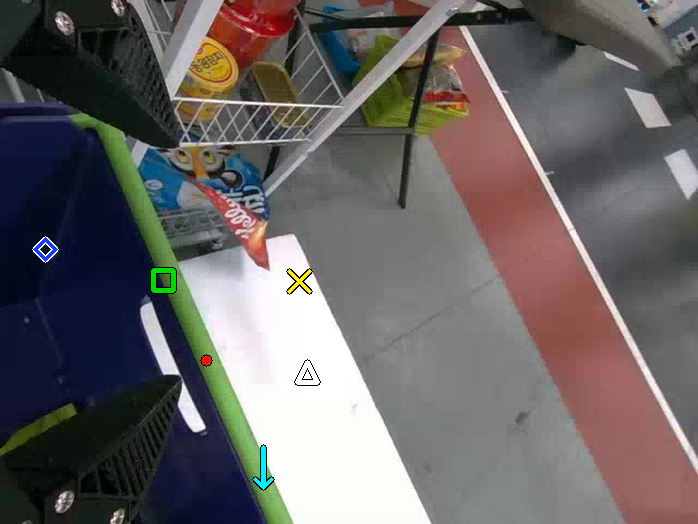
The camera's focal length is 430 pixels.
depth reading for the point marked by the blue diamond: 41.5 cm
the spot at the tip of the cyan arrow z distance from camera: 26.8 cm
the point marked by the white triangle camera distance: 68.9 cm
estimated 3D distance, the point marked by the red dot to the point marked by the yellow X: 47.1 cm
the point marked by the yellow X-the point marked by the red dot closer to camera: the point marked by the red dot
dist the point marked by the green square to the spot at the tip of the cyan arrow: 14.8 cm
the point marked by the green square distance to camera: 28.7 cm
